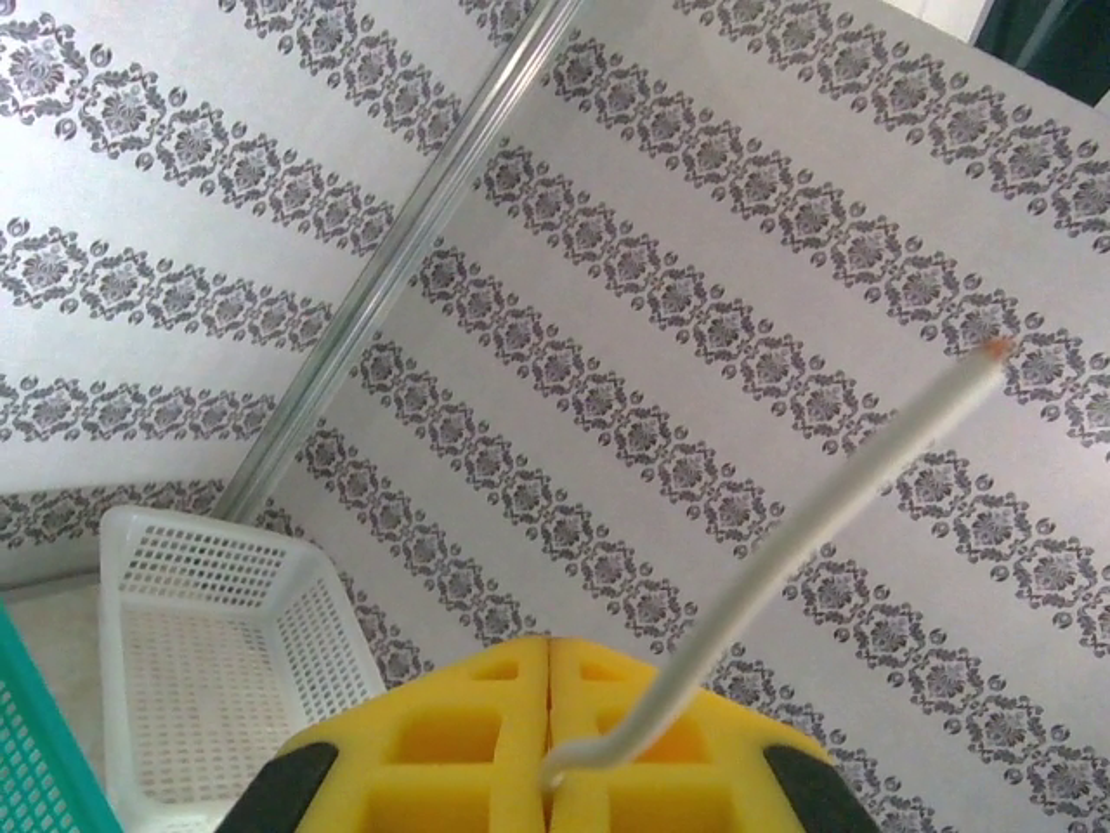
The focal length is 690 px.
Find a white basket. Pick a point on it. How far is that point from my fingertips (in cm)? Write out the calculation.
Where the fingertips would meet: pixel (549, 671), depth ≈ 9.4 cm
White basket: pixel (233, 642), depth ≈ 77.5 cm
Forward = object depth - fingertip depth = 77.5 - 9.4 = 68.1 cm
Right of the fingertips ≈ -35.6 cm
Down from the fingertips ≈ 21.8 cm
Total distance = √(forward² + right² + down²) = √(68.1² + (-35.6)² + 21.8²) = 79.9 cm
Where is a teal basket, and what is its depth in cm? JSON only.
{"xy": [52, 793], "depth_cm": 45.7}
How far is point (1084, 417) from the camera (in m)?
0.575
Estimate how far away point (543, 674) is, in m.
0.079
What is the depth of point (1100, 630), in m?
0.575
